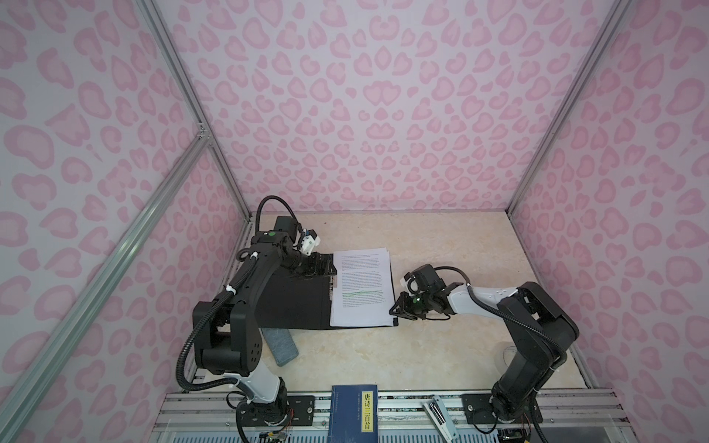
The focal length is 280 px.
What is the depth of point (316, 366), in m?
0.829
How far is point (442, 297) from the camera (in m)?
0.702
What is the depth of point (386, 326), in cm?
89.4
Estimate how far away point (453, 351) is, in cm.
85.4
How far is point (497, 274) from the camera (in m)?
1.041
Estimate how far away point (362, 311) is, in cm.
92.5
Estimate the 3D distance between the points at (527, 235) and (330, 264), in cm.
87.5
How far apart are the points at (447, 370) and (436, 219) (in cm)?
61.6
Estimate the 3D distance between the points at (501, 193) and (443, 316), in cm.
63.0
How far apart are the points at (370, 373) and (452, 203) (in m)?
0.788
